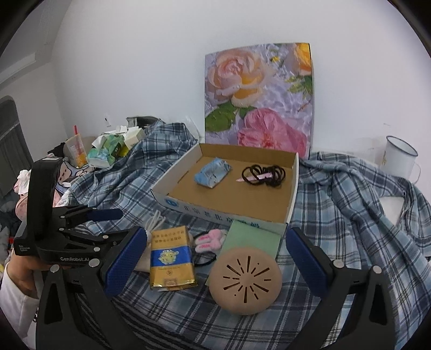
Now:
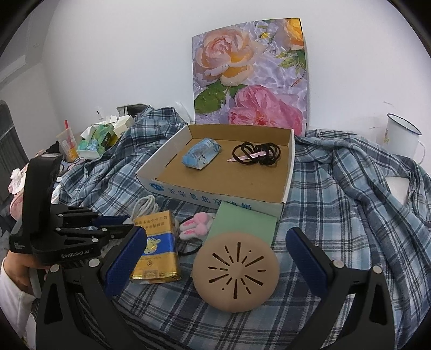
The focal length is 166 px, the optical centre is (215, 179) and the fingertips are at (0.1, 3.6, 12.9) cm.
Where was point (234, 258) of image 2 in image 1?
[245, 269]
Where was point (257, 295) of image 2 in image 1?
[263, 300]
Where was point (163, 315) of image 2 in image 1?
[179, 319]
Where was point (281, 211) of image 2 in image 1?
[285, 229]
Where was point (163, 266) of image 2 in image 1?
[182, 275]
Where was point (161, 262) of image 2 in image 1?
[180, 272]
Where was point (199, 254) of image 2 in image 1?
[215, 266]
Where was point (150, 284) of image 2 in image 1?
[167, 291]
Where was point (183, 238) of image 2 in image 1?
[198, 251]
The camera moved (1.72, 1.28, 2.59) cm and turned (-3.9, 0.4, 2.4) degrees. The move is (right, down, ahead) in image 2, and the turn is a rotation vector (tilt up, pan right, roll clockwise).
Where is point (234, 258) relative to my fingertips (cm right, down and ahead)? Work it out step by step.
Same point in image 1: (245, 269)
Lens distortion: too large to triangulate
Depth ≈ 13.9 cm
Right of the camera ≈ 1.8 cm
Down from the camera ≈ 7.2 cm
From the fingertips = (right, down, depth) - fingertips = (1.8, 7.2, 13.9) - (0.1, 3.6, 12.9) = (1.7, 3.6, 1.0) cm
Between the fingers? no
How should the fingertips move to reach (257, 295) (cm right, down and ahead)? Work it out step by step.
Same point in image 1: (263, 300)
Lens distortion: too large to triangulate
Depth ≈ 11.5 cm
Right of the camera ≈ 3.7 cm
Down from the camera ≈ 10.1 cm
From the fingertips = (right, down, depth) - fingertips = (3.7, 10.1, 11.5) - (0.1, 3.6, 12.9) = (3.6, 6.5, -1.4) cm
Between the fingers? no
